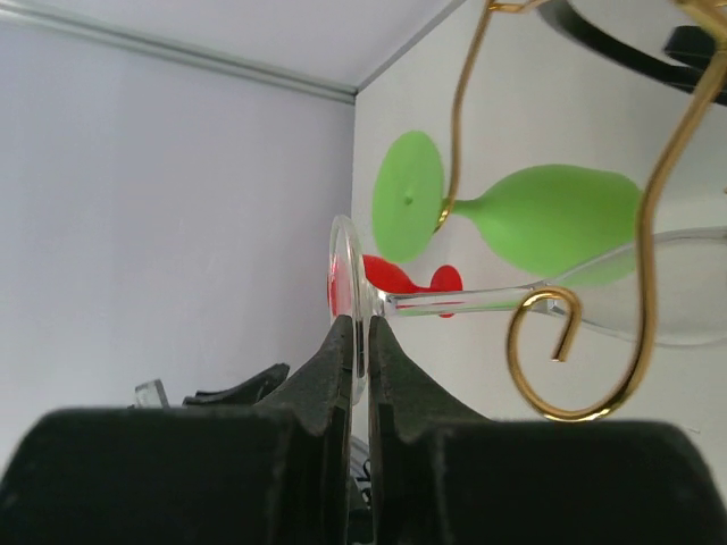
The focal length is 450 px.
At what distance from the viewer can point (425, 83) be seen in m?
0.715

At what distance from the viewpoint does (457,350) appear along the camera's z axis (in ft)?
1.987

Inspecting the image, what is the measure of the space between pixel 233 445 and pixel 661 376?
0.431 m

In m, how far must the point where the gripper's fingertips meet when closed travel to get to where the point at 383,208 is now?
0.139

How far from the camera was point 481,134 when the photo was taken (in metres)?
0.589

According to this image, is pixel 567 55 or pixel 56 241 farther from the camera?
pixel 56 241

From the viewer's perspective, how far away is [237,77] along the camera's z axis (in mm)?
897

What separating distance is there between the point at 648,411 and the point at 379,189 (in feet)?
1.003

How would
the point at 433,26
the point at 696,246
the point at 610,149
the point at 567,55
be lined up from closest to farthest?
the point at 696,246, the point at 610,149, the point at 567,55, the point at 433,26

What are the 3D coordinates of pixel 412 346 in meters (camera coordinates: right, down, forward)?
(0.073, 0.118, 0.704)

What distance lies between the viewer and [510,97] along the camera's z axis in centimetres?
54.4

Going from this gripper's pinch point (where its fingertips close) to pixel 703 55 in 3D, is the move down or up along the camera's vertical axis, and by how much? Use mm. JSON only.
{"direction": "up", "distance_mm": 102}

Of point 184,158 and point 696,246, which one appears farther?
point 184,158

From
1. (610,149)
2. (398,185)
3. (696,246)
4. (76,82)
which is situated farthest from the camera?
(76,82)

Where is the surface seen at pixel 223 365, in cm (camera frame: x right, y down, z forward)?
(-28.5, 18.4, 87.6)

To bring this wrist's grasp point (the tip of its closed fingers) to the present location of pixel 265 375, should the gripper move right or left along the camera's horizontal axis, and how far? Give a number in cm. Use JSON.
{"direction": "left", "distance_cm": 12.8}

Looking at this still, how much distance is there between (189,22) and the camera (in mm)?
754

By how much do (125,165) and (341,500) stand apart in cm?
88.7

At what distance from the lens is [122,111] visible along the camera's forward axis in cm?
80.1

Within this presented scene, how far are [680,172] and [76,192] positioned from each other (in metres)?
0.868

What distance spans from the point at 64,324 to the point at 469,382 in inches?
26.73

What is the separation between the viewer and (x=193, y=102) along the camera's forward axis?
85.8cm

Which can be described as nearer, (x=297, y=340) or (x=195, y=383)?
(x=195, y=383)

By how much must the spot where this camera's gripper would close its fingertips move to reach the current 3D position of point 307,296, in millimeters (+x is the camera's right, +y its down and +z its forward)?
(-127, 36, 807)

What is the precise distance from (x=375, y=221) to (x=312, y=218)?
702mm

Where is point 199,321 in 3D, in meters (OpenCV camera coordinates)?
(-0.324, 0.096, 0.856)

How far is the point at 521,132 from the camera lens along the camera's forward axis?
0.525 m
